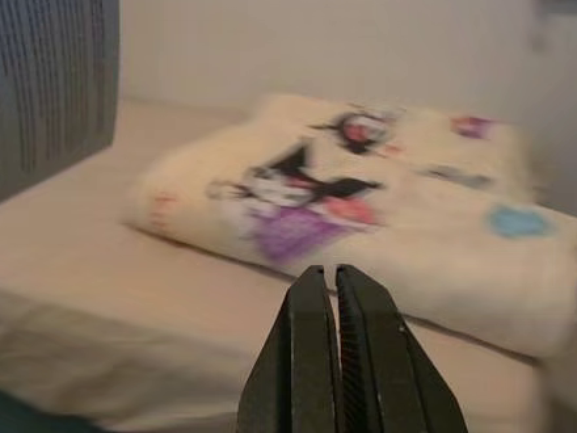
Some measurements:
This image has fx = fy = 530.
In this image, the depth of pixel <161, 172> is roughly 78.2 centimetres.
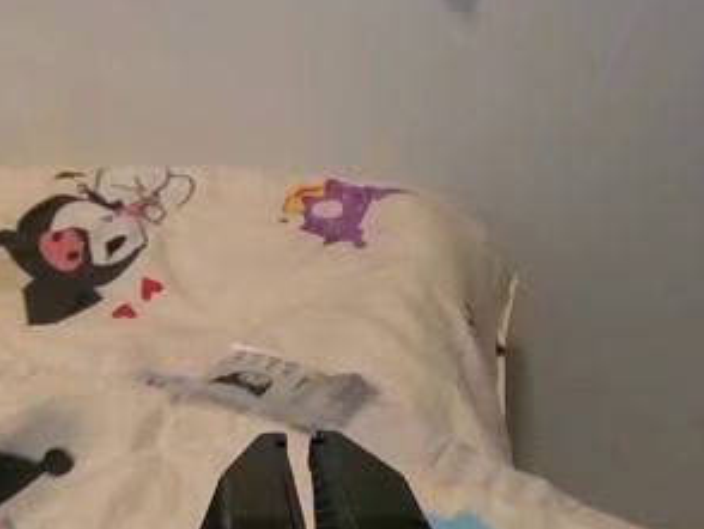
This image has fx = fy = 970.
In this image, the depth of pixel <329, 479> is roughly 9.5 centimetres.
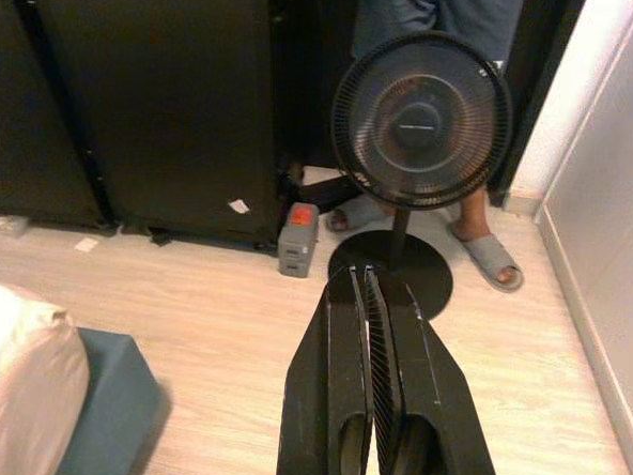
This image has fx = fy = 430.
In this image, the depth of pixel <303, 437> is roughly 6.5 centimetres.
